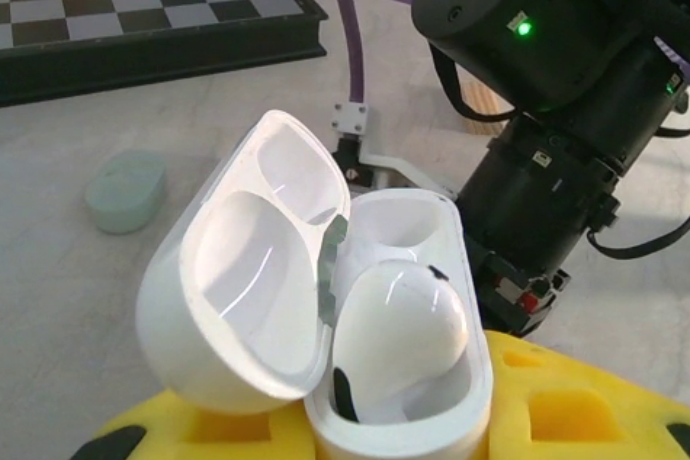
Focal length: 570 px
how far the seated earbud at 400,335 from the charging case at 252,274 18 mm.
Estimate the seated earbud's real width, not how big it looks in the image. 14 mm.
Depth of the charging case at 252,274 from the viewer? 64 mm.
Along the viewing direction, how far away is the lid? 71 mm.
